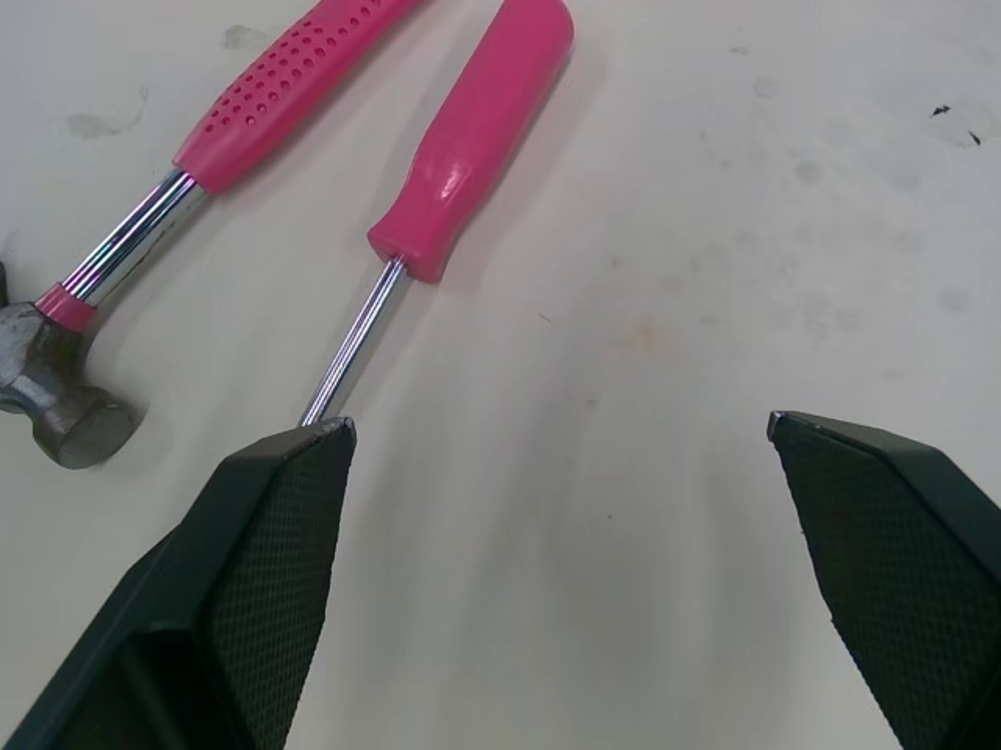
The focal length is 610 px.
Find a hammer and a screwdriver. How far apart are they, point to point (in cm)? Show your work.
Hammer: pixel (266, 102), depth ≈ 16.6 cm
Screwdriver: pixel (468, 139), depth ≈ 15.5 cm
Offset in the image plane ≈ 5.8 cm
Depth offset = 16.6 − 15.5 = 1.1 cm
Total distance = √(offset in the image plane² + depth offset²) = √(5.8² + 1.1²) = 5.9 cm
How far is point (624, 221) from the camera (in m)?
0.164
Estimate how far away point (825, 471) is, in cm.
8.7
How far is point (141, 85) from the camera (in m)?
0.187
